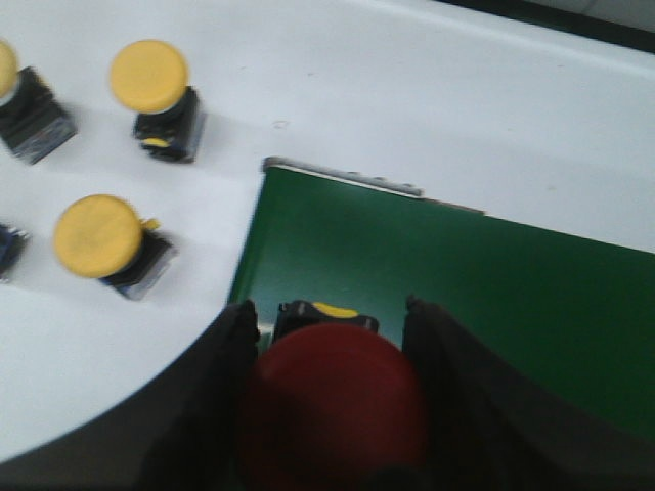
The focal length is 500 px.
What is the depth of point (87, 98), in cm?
32.1
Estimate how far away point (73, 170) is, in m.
0.31
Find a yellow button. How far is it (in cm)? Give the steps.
Location: (148, 76)
Endpoints: (111, 76), (187, 76)
Apparent size = 187 − 111 = 76 px
Physical size ≈ 3.6 cm
Distance from the camera = focal length × physical size ÷ apparent size = 500 × 3.6 ÷ 76 = 23.7 cm
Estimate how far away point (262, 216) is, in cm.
24.1
